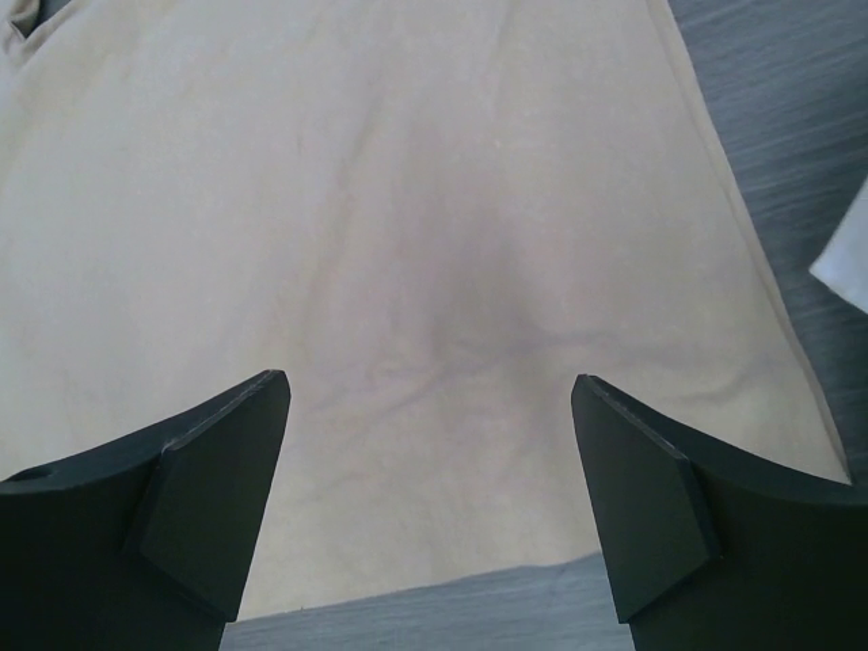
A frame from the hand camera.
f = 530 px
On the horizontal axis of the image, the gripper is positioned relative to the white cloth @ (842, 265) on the left.
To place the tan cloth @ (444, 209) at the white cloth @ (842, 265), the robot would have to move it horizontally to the right in the image.
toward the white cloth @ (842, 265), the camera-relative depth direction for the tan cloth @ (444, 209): closer
